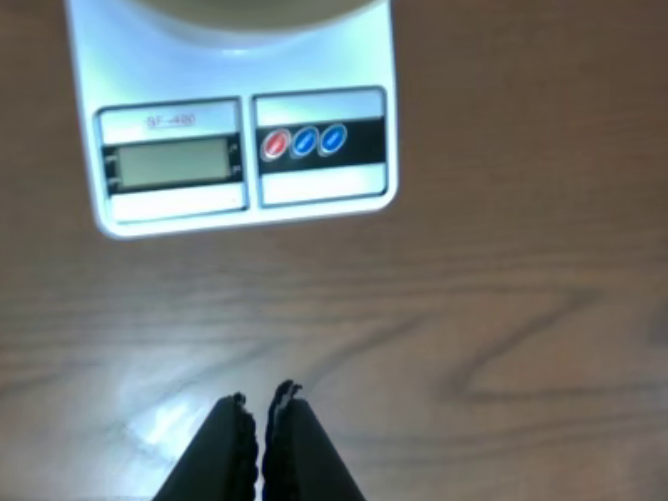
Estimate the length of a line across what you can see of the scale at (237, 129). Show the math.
True size ~ 15.3 cm
Opposite edges: (78, 93), (393, 60)
Apparent size = sqrt((393 - 78)**2 + (93 - 60)**2) = 317 px
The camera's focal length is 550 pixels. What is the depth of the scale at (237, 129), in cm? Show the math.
Depth = focal length * true size / apparent size = 550 * 15.3 / 317 = 26.5 cm
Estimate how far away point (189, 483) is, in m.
0.065
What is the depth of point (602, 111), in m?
0.313
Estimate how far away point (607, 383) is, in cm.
33.1
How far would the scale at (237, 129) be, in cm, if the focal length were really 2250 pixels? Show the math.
Depth = focal length * true size / apparent size = 2250 * 15.3 / 317 = 108.6 cm
